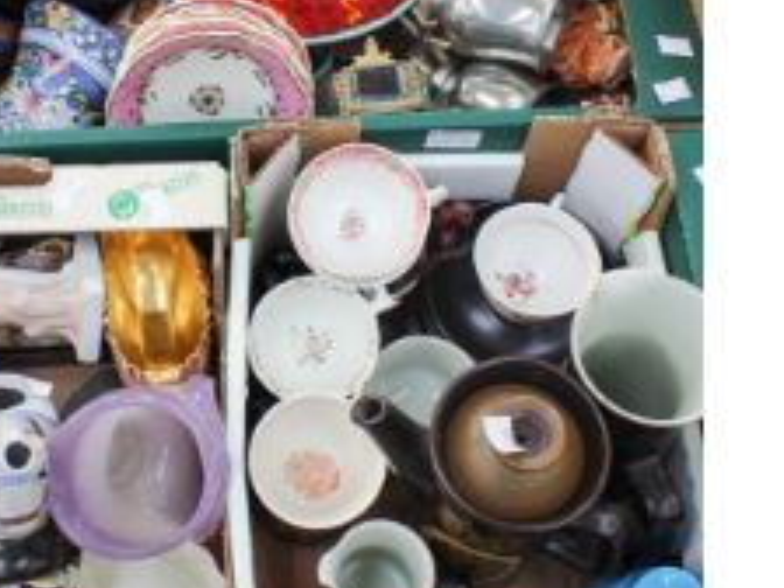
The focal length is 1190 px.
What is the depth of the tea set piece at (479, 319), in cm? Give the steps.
Edges: (423, 272), (564, 359)
Actual size ≈ 18.4 cm
Size in pixels = √((564 − 423)² + (359 − 272)²) = 166 px
Depth = focal length × actual size / size in pixels = 1190 × 18.4 / 166 = 131.9 cm
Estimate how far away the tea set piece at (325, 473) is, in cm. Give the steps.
Edges: (246, 463), (388, 464)
Actual size ≈ 15.0 cm
Size in pixels = √((388 − 246)² + (464 − 463)²) = 142 px
Depth = focal length × actual size / size in pixels = 1190 × 15.0 / 142 = 125.7 cm
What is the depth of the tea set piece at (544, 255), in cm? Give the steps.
Edges: (471, 261), (602, 261)
Actual size ≈ 14.7 cm
Size in pixels = 602 − 471 = 131 px
Depth = focal length × actual size / size in pixels = 1190 × 14.7 / 131 = 133.5 cm
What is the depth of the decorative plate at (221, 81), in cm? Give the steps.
Edges: (108, 94), (313, 86)
Actual size ≈ 24.7 cm
Size in pixels = √((313 − 108)² + (94 − 86)²) = 205 px
Depth = focal length × actual size / size in pixels = 1190 × 24.7 / 205 = 143.4 cm
